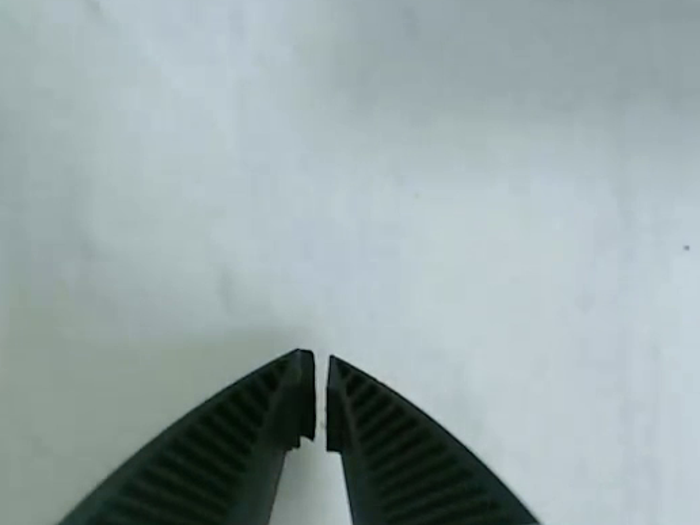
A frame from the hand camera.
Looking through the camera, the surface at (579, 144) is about 13.9 cm away.
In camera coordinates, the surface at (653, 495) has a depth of 13.0 cm.
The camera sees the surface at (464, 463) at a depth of 9.3 cm.
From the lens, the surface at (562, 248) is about 13.6 cm away.
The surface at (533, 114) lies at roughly 14.0 cm from the camera.
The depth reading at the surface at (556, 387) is 13.3 cm.
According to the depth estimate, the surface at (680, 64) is 14.1 cm from the camera.
